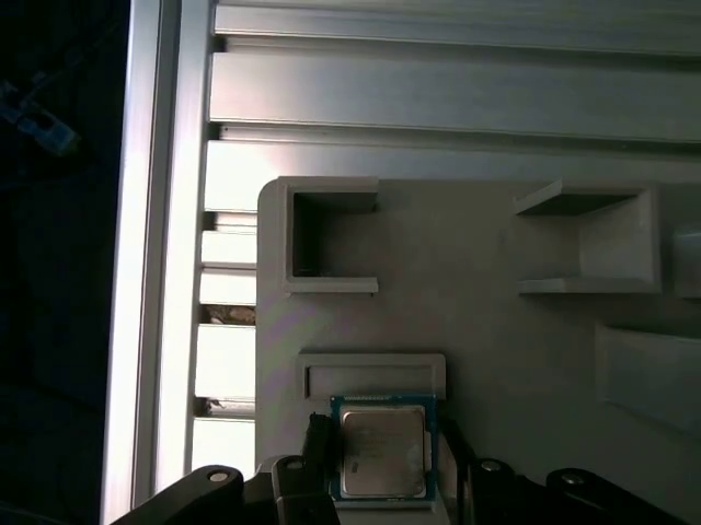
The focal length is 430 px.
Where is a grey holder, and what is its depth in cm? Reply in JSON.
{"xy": [602, 226], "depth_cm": 16.4}
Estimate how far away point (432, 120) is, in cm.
19.0
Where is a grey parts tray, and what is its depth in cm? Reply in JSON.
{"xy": [446, 246], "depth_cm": 18.0}
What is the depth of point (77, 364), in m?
0.983
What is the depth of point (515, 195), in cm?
18.2
